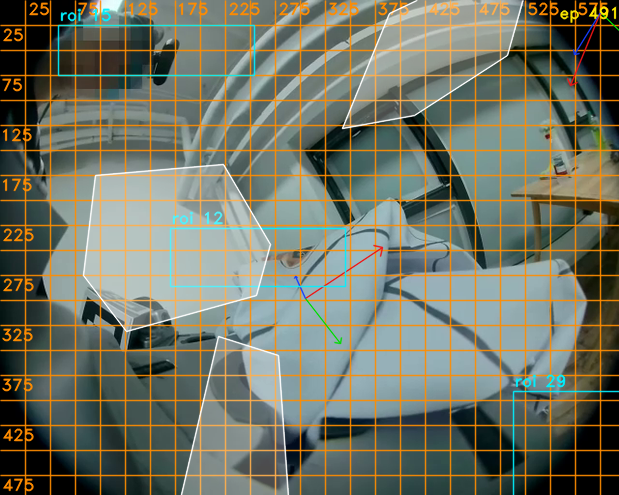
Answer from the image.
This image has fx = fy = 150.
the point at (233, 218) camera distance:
1239 millimetres
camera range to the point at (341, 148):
1103 millimetres
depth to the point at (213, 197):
1502 millimetres
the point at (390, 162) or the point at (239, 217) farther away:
The point at (239, 217)
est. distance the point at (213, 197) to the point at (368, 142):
1722 millimetres
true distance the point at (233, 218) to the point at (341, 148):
1144 millimetres
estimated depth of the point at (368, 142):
990 millimetres
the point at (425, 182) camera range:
888 millimetres
